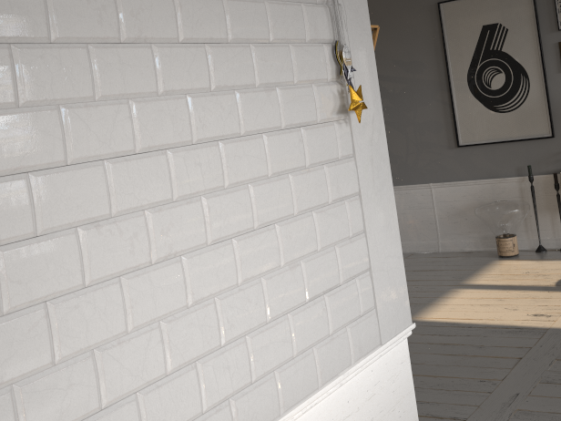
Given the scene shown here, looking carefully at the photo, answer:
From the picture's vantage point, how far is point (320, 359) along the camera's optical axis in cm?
228

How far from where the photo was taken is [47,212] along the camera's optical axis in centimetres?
152

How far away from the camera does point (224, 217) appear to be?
1961mm

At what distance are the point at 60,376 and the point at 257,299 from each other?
63 cm

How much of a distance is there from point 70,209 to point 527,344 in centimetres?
326

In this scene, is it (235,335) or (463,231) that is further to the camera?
(463,231)

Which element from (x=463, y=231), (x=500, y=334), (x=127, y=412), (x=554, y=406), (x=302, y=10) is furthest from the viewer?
(x=463, y=231)

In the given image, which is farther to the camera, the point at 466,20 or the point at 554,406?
the point at 466,20

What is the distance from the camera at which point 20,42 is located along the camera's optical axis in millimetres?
1489

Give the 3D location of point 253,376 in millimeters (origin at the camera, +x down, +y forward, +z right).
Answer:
(403, 2037, -65)

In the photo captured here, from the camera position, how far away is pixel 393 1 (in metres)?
6.88

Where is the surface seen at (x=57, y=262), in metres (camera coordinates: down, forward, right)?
(0.10, 1.54, -0.42)

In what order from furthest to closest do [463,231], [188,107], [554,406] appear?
[463,231] → [554,406] → [188,107]

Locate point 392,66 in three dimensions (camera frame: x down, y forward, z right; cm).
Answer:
(-127, 700, 98)

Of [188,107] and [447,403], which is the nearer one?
[188,107]

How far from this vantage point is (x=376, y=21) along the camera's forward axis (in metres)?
7.00

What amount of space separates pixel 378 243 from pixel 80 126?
4.18 ft

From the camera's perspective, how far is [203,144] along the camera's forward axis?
1918mm

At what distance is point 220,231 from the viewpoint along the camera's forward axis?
76.7 inches

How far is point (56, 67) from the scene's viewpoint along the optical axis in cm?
155

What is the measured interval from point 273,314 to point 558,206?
476cm

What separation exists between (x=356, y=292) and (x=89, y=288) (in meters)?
1.06

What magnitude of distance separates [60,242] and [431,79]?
5.67 metres
